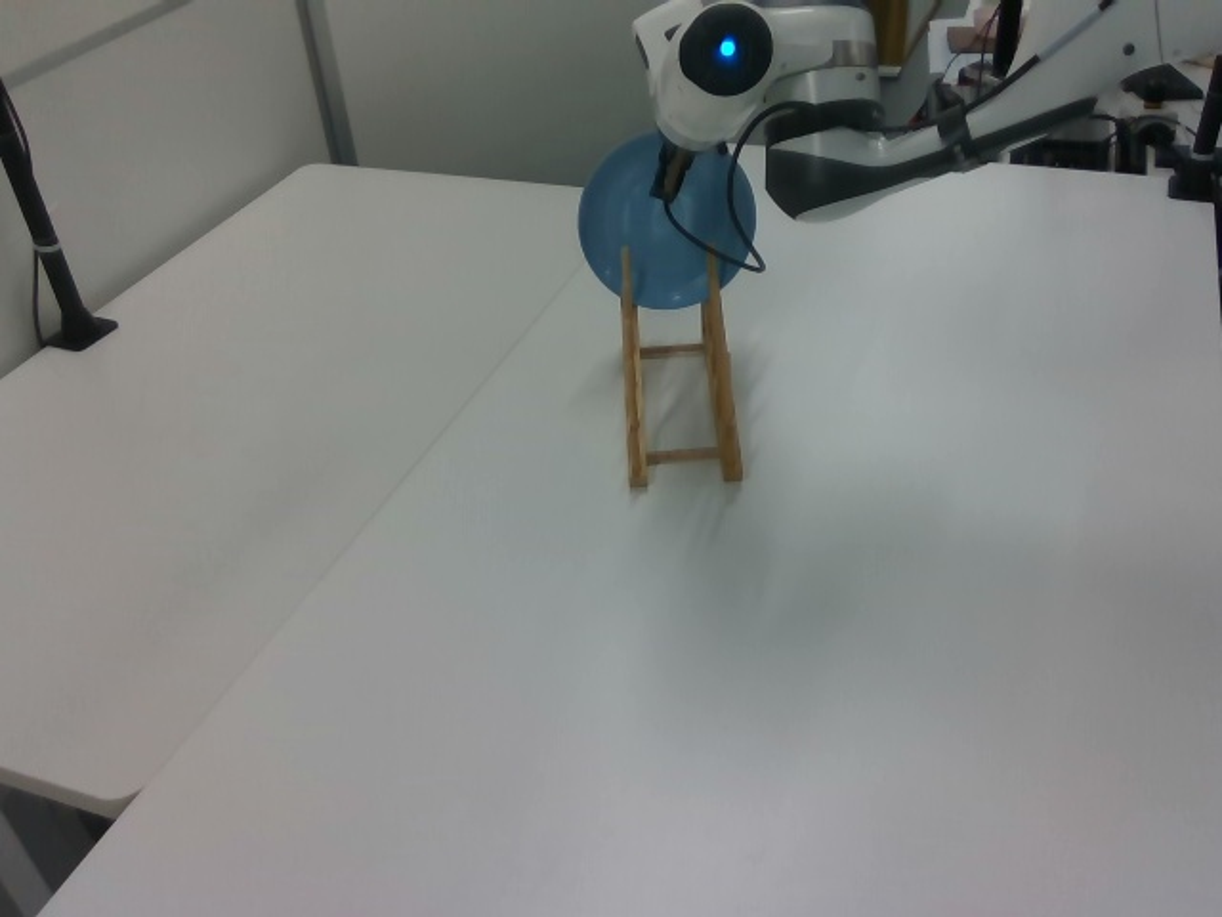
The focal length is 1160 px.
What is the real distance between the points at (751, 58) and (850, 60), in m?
0.093
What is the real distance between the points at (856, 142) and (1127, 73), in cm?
20.3
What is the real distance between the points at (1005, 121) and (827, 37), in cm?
15.6
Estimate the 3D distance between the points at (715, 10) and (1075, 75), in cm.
27.3
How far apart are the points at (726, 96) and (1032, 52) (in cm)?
22.8
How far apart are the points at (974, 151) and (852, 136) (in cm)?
9.6
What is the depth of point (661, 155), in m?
1.184
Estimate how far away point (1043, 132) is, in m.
0.895
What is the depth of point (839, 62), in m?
0.935
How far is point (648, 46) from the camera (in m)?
1.041
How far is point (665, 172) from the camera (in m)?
1.152
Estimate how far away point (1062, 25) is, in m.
0.847
